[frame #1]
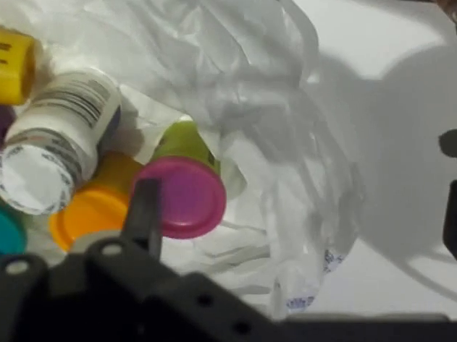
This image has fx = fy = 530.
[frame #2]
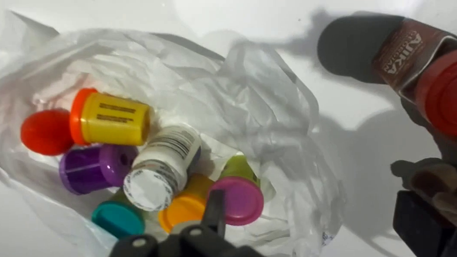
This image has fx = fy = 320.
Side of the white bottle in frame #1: left.
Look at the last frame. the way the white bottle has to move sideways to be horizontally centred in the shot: right.
